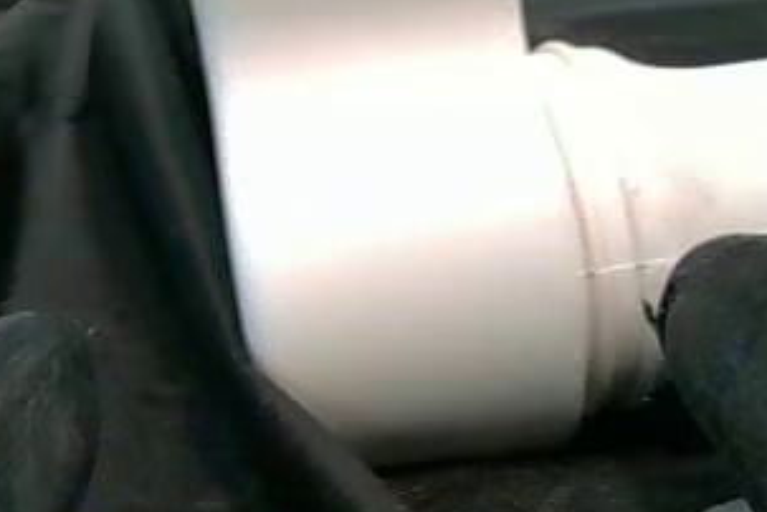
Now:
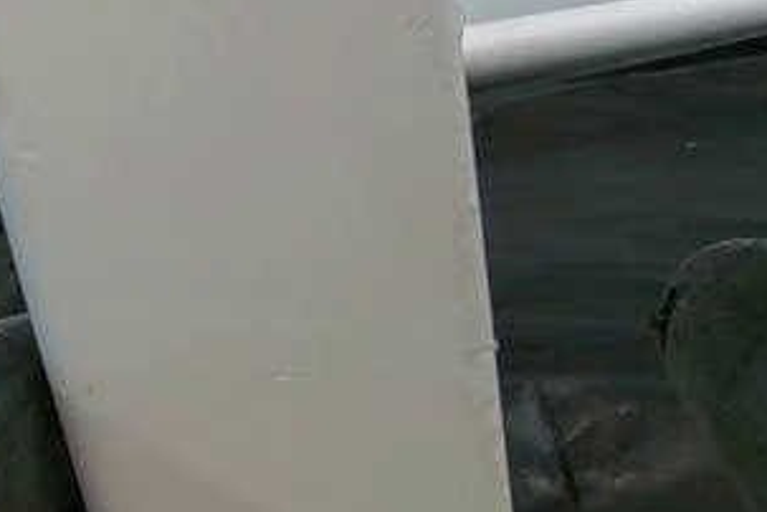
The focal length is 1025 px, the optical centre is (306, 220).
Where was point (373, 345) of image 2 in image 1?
out of view
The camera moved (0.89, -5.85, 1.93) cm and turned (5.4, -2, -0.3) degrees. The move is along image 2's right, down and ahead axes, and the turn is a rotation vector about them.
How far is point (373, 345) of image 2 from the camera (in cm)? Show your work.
Match in image 1: out of view, so can't triangulate
Estimated depth ≈ 8.0 cm
